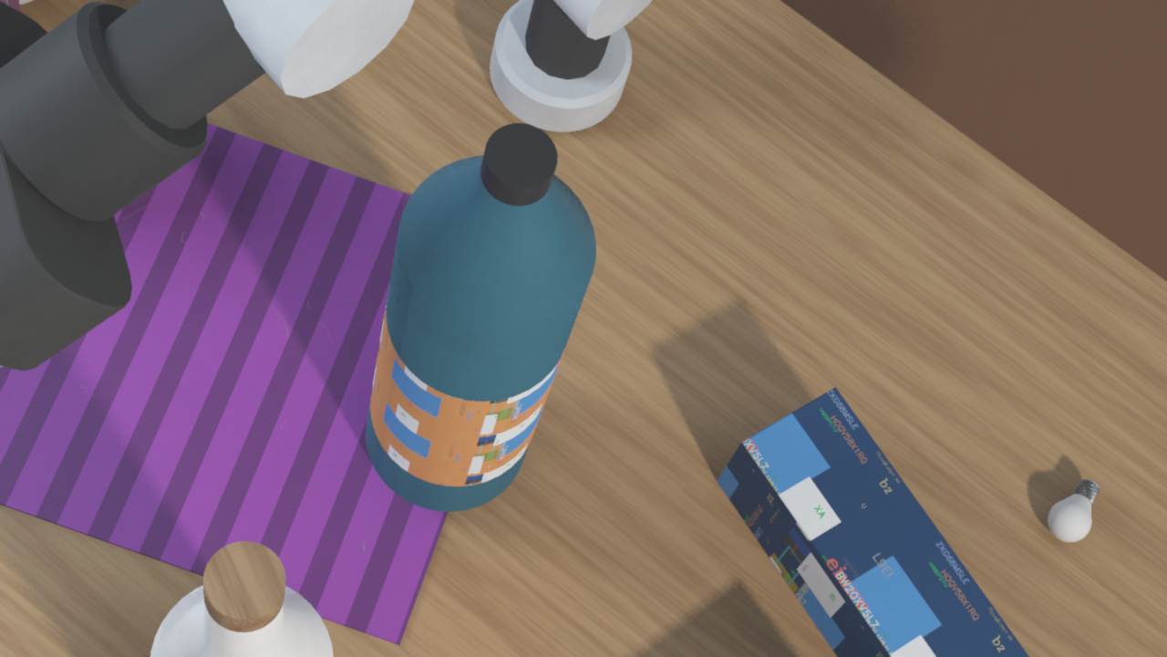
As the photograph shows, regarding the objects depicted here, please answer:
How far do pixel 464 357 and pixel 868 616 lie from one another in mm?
273

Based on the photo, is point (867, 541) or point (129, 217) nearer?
point (867, 541)

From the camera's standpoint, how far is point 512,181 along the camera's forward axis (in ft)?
2.687

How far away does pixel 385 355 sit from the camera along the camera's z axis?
0.975 meters

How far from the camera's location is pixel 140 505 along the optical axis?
1.060 meters

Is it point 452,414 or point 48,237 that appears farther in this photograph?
point 452,414

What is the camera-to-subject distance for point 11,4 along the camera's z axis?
103.8 cm

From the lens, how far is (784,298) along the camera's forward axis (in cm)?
117.5

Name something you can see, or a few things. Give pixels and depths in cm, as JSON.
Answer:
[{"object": "bottle", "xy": [477, 321], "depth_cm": 87.3}]

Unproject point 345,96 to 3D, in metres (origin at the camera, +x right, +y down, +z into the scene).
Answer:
(-0.139, -0.135, 1.184)

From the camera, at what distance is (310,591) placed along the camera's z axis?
1055 mm

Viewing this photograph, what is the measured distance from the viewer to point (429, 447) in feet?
3.306

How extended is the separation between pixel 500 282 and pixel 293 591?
0.158 metres

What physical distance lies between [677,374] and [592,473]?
0.260ft

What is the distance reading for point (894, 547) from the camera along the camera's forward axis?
1.054m

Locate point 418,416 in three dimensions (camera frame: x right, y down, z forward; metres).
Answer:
(-0.080, 0.043, 0.982)

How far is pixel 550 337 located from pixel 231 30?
238 mm
